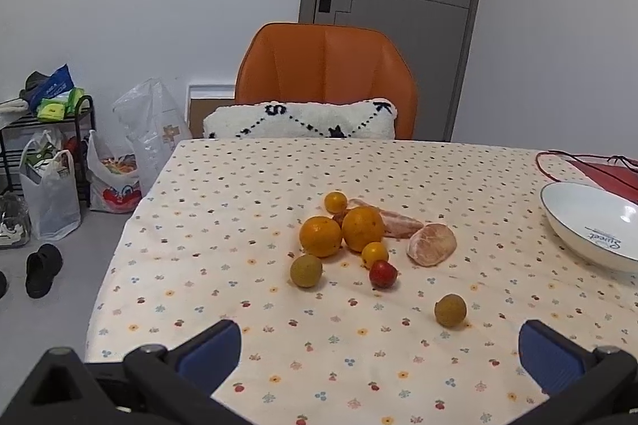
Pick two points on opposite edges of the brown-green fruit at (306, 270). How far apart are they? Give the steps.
Real span ≈ 2.9 cm
Endpoints: (297, 287), (314, 257)
Span in pixels = √((314 - 297)² + (287 - 257)²) = 34 px
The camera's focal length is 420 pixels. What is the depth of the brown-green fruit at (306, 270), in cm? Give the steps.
Depth = focal length × real span / span in pixels = 420 × 2.9 / 34 = 35.8 cm
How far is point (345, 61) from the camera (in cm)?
106.2
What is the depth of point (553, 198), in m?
0.532
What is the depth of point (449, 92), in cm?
215.9
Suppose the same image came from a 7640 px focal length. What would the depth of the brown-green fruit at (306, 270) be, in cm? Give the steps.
Depth = focal length × real span / span in pixels = 7640 × 2.9 / 34 = 651.6 cm
